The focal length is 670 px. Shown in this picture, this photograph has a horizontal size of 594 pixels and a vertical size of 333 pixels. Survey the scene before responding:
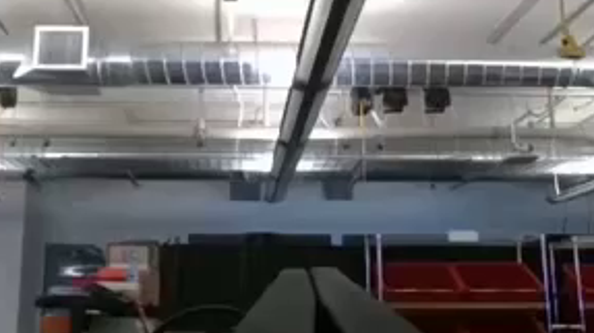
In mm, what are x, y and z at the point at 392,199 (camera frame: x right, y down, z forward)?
(721, 260, 5265)

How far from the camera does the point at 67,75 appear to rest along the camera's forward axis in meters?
4.050

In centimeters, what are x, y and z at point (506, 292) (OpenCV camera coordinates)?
(136.5, 83.6, 452.7)

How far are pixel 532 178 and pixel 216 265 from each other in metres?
2.650

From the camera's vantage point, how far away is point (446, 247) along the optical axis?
4.762 metres

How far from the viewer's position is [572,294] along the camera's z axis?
15.144ft

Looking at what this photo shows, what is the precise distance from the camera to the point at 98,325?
2729 mm

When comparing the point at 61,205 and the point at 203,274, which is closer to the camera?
the point at 203,274

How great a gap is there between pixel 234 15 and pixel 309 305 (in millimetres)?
3917

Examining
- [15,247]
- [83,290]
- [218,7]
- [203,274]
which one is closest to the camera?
[83,290]

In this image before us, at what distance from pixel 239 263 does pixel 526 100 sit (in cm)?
230.9

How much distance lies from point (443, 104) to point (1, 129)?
10.568 feet

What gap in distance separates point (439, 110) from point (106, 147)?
8.082 ft

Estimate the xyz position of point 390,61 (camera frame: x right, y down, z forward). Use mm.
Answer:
(541, -624, 4054)

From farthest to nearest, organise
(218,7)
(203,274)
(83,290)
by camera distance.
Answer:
(203,274)
(218,7)
(83,290)

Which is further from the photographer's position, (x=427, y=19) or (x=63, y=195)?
(x=63, y=195)

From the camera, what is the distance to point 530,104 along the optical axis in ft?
16.014

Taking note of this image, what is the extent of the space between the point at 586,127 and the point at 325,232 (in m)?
2.039

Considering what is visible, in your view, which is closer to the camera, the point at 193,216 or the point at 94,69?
the point at 94,69

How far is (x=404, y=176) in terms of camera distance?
5.252 metres

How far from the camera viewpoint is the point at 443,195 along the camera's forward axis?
5319 millimetres

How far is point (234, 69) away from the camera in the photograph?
13.613 ft

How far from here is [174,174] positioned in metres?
5.149
